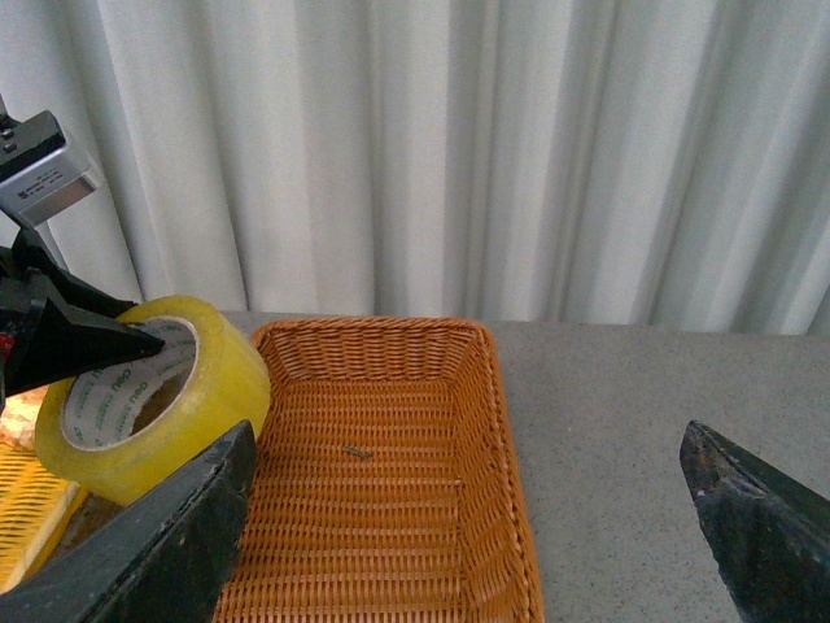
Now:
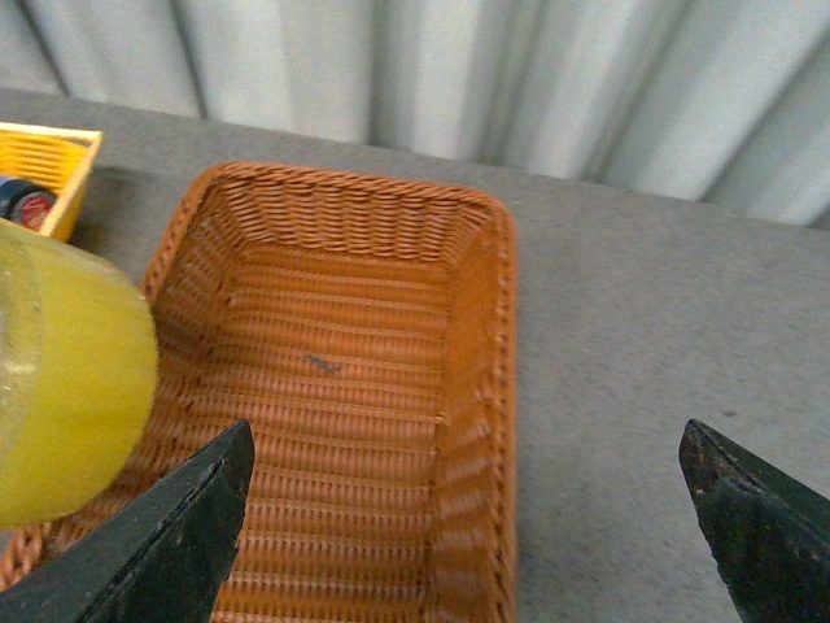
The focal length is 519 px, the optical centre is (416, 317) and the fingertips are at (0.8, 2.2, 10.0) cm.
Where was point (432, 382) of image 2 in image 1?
[447, 457]
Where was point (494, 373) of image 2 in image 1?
[495, 426]
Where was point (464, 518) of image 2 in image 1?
[490, 548]
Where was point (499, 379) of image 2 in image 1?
[499, 429]
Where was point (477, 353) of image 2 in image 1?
[479, 421]
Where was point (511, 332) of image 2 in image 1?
[501, 398]
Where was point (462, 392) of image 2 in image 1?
[472, 454]
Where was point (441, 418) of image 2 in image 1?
[459, 480]
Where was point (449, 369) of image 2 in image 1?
[459, 446]
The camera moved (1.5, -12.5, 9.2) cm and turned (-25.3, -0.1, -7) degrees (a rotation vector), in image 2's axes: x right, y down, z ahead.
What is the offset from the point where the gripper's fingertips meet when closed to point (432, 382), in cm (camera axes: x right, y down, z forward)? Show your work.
Same point in image 1: (447, 457)
Lens distortion: small
With the camera's turn undone = (447, 457) rotated by (25.3, 0.1, 7) degrees = (444, 227)
Disparity in y = 227 - 382 = -155 px
Pixels from centre = 227 - 317 = -90 px
Depth = (focal length × move down - pixels from centre × move ahead) / disparity = (519 × (-12.5) - (-90) × 9.2) / (-155) = (-6487.5 - (-828)) / (-155) = -5659.5 / (-155) = 36.5 cm
Right of the camera = (x - centre x) × depth / focal length = (432 - 416) × 36.5 / 519 = 1.1 cm
Down from the camera = (y - centre y) × depth / focal length = (382 - 317) × 36.5 / 519 = 4.6 cm
Offset = (right, down, depth) - fingertips = (1.1, 4.6, 36.5) - (0.8, 2.2, 10.0) = (0.3, 2.4, 26.5) cm
Would the fingertips close on that exact spot? no
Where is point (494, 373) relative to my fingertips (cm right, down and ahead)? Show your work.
Same point in image 1: (495, 426)
Lens distortion: small
With the camera's turn undone = (495, 426) rotated by (25.3, 0.1, 7) degrees = (496, 203)
Disparity in y = 203 - 373 = -170 px
Pixels from centre = 203 - 317 = -114 px
Depth = (focal length × move down - pixels from centre × move ahead) / disparity = (519 × (-12.5) - (-114) × 9.2) / (-170) = (-6487.5 - (-1048.8)) / (-170) = -5438.7 / (-170) = 32.0 cm
Right of the camera = (x - centre x) × depth / focal length = (494 - 416) × 32.0 / 519 = 4.8 cm
Down from the camera = (y - centre y) × depth / focal length = (373 - 317) × 32.0 / 519 = 3.5 cm
Offset = (right, down, depth) - fingertips = (4.8, 3.5, 32.0) - (0.8, 2.2, 10.0) = (4.0, 1.3, 22.0) cm
Would the fingertips close on that exact spot? no
